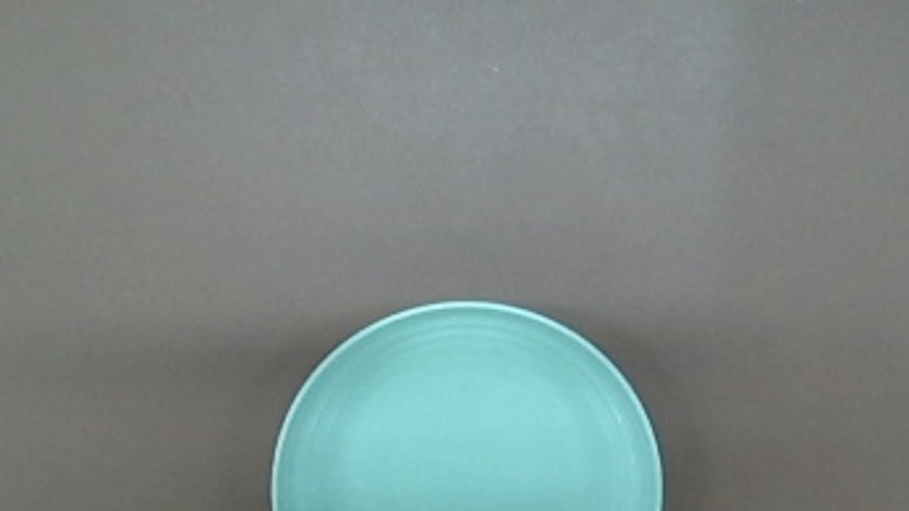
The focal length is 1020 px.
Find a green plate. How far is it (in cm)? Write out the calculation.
Position in the image: (470, 478)
Edge pixels: (273, 488), (661, 488)
Span in the image = 661 − 273 = 388 px
True span ≈ 19.7 cm
Distance = focal length × true span / span in the image = 1020 × 19.7 / 388 = 51.8 cm
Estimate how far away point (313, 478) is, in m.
0.53
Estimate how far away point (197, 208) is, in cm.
51.1
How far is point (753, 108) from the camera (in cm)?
49.9
